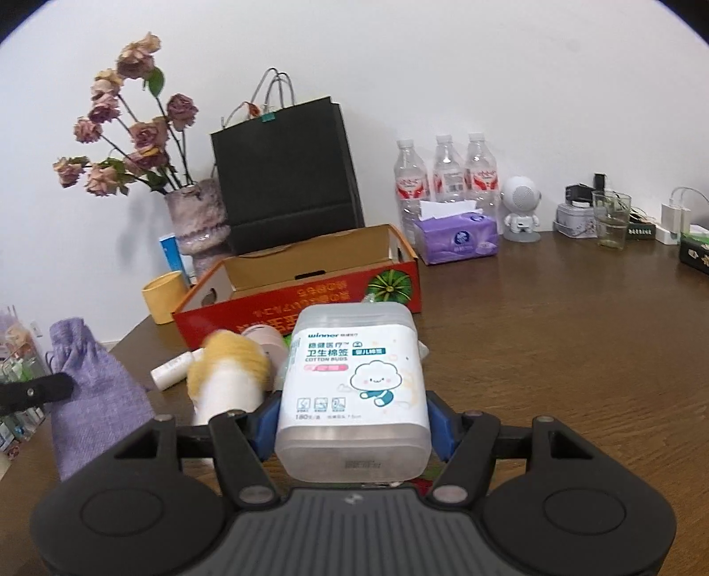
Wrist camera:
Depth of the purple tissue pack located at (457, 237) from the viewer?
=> About 534 millimetres.
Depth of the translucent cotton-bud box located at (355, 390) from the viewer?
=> About 121 millimetres.
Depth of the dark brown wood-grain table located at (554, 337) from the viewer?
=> About 315 millimetres.
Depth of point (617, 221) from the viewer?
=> About 466 millimetres.
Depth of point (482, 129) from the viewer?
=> About 569 millimetres.
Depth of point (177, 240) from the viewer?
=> About 642 millimetres.
